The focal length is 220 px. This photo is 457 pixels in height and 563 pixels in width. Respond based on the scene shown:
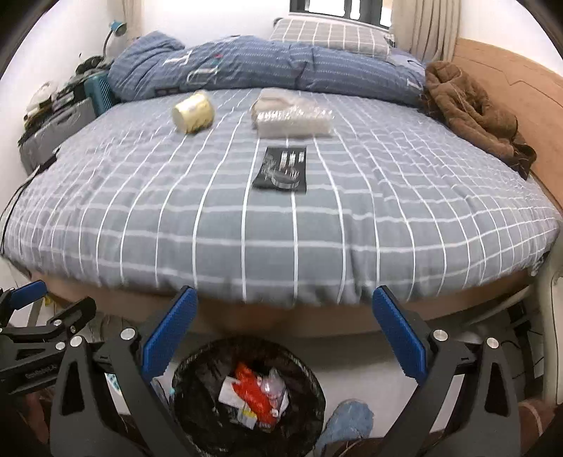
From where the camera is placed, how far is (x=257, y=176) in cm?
25.0

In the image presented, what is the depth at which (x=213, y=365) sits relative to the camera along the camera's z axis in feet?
1.246

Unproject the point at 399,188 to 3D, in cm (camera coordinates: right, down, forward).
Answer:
(16.0, -5.8, 27.5)

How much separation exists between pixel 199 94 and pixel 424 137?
1.801 ft

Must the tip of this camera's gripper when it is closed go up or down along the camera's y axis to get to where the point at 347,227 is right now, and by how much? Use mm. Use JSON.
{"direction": "up", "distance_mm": 38}

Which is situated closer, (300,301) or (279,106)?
(300,301)

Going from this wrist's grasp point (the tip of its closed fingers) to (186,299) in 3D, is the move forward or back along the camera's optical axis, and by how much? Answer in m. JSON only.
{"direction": "back", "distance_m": 0.035}

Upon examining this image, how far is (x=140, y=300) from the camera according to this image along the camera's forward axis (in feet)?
0.863

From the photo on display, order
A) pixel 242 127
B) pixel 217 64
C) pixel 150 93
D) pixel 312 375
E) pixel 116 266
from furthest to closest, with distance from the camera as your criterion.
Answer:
pixel 150 93
pixel 217 64
pixel 242 127
pixel 312 375
pixel 116 266

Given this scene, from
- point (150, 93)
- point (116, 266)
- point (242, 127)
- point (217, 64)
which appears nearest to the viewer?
point (116, 266)

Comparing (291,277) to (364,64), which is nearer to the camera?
(291,277)

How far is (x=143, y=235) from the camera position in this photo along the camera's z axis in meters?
0.197

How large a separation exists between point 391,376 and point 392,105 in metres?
1.060

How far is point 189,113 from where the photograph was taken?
33.5 centimetres

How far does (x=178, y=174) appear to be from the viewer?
270 mm

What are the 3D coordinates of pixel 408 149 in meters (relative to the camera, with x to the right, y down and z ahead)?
(0.258, -0.170, 0.387)

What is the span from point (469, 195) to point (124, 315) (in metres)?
0.713

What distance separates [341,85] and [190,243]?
34.71 inches

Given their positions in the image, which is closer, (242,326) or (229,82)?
(242,326)

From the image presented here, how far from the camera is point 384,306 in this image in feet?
0.306

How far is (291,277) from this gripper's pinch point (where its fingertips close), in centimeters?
6.8

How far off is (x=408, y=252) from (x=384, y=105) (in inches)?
31.59

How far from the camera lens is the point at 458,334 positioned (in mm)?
561

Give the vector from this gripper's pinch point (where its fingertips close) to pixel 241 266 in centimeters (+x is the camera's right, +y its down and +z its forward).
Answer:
(-4.3, -0.2, 6.8)

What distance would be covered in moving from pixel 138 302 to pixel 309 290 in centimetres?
27.2

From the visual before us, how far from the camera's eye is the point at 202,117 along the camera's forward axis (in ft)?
1.174

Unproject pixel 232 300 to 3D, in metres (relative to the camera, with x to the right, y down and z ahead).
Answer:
(-0.055, 0.071, 0.206)
